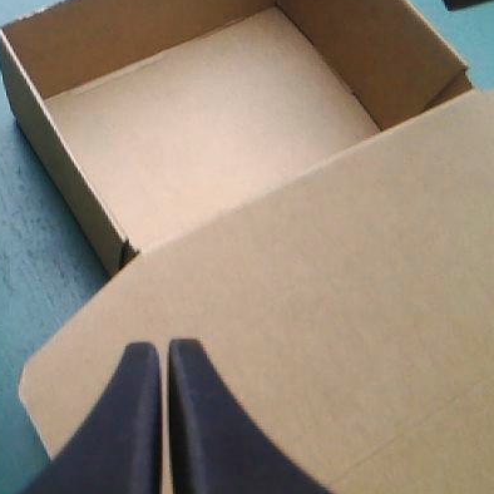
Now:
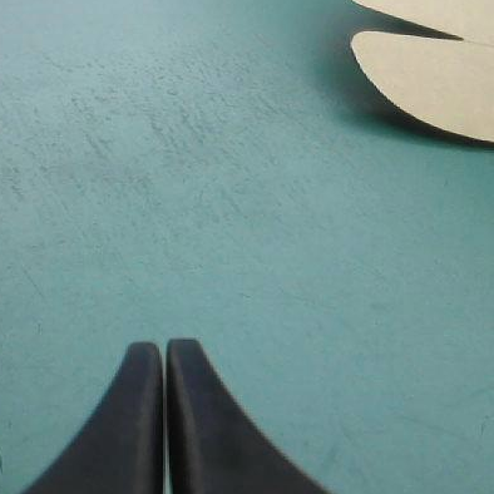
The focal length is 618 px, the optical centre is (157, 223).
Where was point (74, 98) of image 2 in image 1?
hidden
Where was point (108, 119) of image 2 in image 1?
hidden
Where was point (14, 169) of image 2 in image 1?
[4, 258]
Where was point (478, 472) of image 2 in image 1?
out of view
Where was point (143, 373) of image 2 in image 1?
on the gripper
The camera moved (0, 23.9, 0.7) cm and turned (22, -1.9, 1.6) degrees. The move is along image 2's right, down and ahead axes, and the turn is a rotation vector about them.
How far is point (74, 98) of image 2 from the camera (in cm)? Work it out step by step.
In image 1: hidden, so can't triangulate
Depth by eye ≈ 48.8 cm
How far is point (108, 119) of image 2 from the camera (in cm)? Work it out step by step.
In image 1: hidden, so can't triangulate
Depth by eye ≈ 46.8 cm
